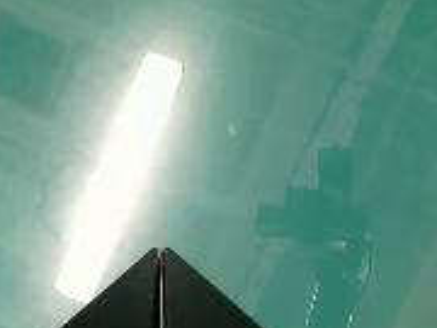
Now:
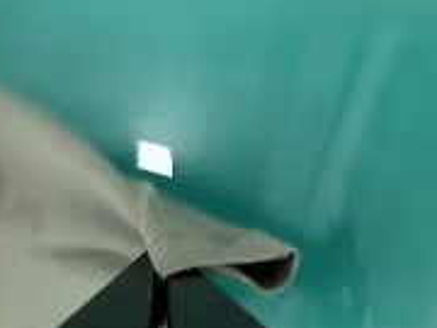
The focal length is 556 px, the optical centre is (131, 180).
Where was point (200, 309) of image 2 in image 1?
on the gripper
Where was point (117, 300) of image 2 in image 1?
on the gripper
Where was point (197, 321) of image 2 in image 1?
on the gripper
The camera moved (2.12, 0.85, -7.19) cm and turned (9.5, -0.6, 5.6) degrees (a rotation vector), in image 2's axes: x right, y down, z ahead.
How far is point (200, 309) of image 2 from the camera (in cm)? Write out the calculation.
In image 1: it moves with the camera, so can't triangulate
Depth ≈ 12.2 cm
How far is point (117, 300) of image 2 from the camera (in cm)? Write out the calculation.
In image 1: it moves with the camera, so can't triangulate
Depth ≈ 12.8 cm
